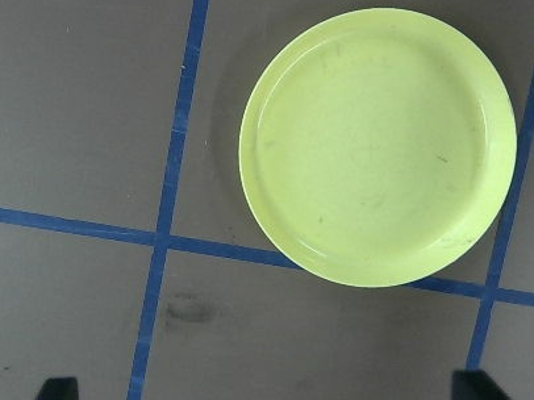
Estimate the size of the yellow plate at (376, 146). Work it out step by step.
Physical span ~ 18.6 cm
Edges: (377, 9), (377, 286)
Span in the image = 286 - 9 = 277 px
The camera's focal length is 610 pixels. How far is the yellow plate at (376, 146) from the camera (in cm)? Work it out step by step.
Distance = focal length * physical span / span in the image = 610 * 18.6 / 277 = 41.0 cm
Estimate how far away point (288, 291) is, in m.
0.43
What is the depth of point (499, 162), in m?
0.41
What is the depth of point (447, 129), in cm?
41.7
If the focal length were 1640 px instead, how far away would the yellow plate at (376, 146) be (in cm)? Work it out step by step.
Distance = focal length * physical span / span in the image = 1640 * 18.6 / 277 = 110.1 cm
